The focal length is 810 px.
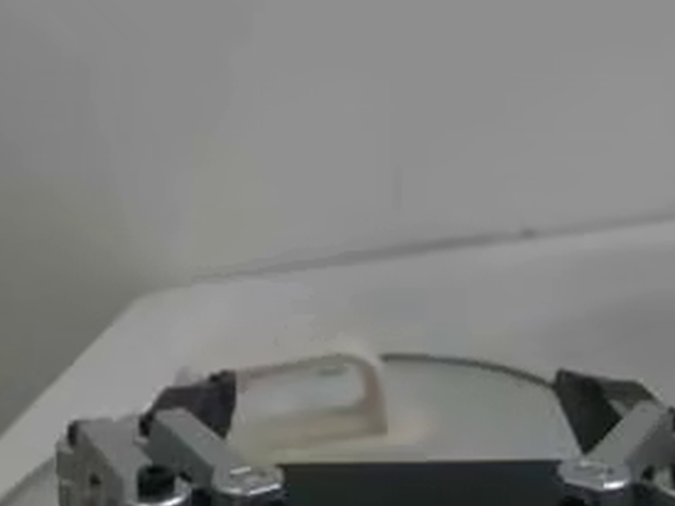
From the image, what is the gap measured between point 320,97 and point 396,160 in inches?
3.24

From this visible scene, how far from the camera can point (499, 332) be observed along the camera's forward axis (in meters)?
0.499

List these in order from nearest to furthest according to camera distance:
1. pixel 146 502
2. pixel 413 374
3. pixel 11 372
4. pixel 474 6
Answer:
1. pixel 146 502
2. pixel 413 374
3. pixel 474 6
4. pixel 11 372

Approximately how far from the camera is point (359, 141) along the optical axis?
2.194 ft

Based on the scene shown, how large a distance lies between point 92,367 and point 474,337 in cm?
25.7

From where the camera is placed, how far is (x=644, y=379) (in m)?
0.408

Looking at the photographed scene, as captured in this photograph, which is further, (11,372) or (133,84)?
(11,372)

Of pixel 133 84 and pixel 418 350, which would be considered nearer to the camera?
pixel 418 350

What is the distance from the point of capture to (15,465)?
0.429 metres

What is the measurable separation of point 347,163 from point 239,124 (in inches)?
3.75

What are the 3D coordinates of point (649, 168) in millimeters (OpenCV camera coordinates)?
(259, -70, 665)

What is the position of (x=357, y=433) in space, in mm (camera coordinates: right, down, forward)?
(8, 75, 343)

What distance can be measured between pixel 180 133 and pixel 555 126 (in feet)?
1.019

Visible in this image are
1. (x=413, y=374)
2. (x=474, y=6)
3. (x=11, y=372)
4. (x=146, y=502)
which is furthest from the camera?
(x=11, y=372)

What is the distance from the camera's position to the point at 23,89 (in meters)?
0.665

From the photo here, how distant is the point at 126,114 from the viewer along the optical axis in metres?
0.668

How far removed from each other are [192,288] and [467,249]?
236 millimetres

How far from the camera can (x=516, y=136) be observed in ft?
2.172

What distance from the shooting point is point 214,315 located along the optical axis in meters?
0.623

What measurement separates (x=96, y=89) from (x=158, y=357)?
0.804 ft

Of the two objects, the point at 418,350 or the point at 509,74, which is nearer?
the point at 418,350

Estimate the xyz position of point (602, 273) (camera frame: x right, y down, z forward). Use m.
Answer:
(0.186, 0.014, 0.566)

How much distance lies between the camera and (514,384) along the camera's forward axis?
0.424 meters
